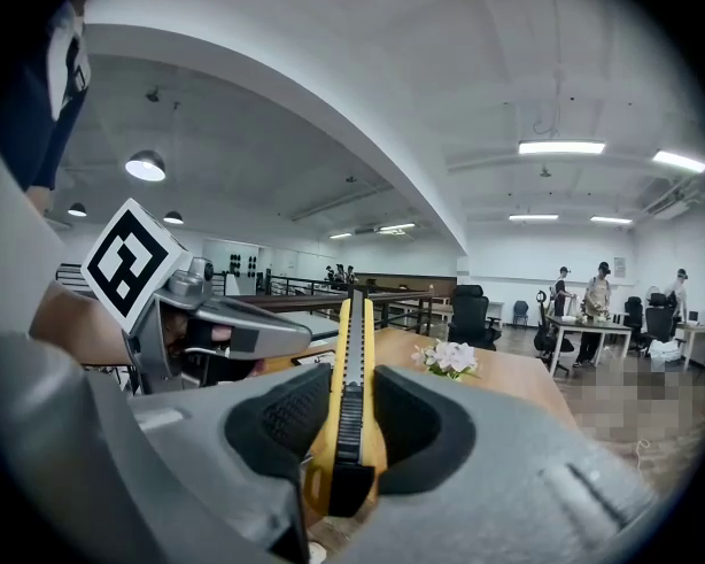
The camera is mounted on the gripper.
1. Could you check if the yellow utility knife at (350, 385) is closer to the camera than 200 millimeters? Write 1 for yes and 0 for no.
1
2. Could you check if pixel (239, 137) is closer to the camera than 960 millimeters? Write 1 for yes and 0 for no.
0
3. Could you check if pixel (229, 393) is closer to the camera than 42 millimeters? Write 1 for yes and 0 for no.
0
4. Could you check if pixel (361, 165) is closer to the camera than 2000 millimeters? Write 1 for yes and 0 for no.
0
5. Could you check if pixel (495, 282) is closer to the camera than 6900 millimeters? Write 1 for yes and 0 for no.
1
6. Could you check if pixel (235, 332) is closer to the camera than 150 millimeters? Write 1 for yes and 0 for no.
1
